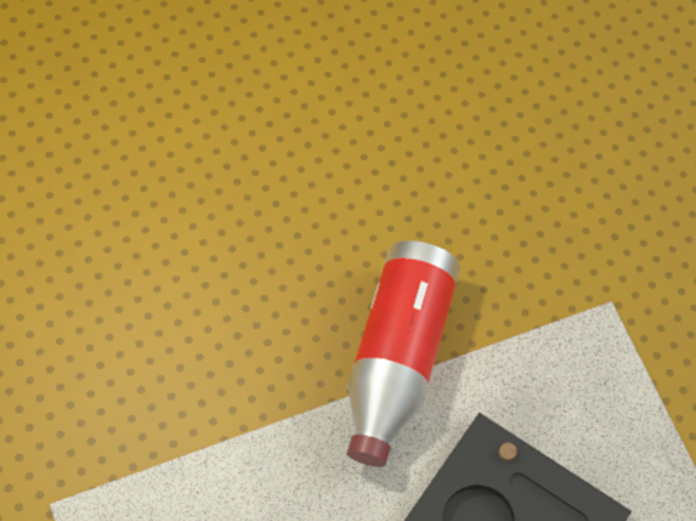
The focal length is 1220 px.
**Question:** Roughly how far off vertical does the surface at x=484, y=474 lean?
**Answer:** about 90 degrees

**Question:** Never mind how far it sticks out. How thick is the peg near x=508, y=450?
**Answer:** about 12mm

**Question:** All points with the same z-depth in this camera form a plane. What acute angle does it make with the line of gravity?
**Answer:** about 64 degrees

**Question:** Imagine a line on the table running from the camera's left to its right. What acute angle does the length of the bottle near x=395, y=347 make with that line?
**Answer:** about 74 degrees

